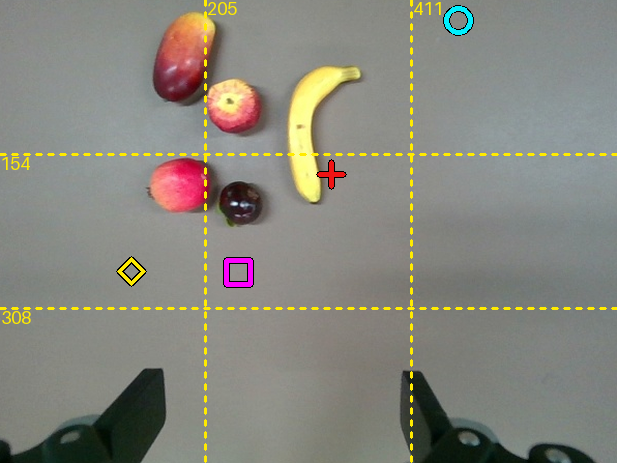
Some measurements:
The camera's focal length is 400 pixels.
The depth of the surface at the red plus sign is 58.4 centimetres.
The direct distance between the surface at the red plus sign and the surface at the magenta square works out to 20.4 centimetres.
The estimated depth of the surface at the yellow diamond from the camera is 61.9 centimetres.
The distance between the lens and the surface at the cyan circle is 54.7 centimetres.
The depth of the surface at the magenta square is 61.0 centimetres.
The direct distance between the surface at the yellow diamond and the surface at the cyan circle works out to 59.6 centimetres.
